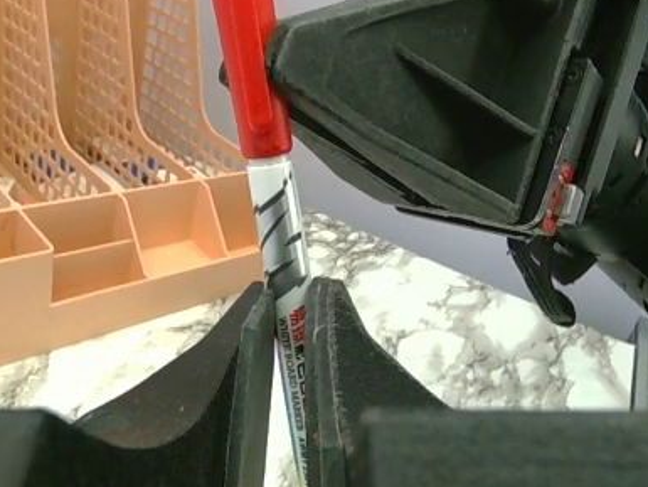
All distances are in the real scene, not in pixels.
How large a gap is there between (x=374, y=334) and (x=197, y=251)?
176mm

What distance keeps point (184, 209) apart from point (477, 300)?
1.032 feet

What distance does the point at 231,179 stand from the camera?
2.009 ft

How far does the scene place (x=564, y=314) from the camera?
281 millimetres

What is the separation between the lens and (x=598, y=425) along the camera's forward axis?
0.034 m

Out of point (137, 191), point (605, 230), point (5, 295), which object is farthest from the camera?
point (137, 191)

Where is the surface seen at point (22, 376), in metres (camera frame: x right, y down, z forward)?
(-0.209, 0.092, 0.460)

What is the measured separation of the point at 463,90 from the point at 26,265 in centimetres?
36.1

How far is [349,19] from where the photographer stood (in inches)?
5.46

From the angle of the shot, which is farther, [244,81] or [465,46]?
[465,46]

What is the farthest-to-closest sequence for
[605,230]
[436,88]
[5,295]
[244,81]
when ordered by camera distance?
[5,295], [605,230], [436,88], [244,81]

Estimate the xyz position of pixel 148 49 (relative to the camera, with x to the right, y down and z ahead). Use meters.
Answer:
(-0.202, -0.223, 0.750)

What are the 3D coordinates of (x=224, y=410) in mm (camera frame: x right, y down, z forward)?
(-12, 20, 79)

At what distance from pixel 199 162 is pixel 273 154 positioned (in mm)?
593

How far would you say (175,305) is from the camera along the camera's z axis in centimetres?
55.5

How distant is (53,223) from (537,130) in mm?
423

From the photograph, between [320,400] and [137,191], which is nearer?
[320,400]

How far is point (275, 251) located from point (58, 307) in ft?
1.228

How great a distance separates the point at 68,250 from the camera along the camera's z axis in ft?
1.726

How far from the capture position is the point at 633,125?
217 mm

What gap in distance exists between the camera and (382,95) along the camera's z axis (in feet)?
0.489

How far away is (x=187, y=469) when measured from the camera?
4.7cm

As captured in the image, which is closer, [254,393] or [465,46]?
[254,393]
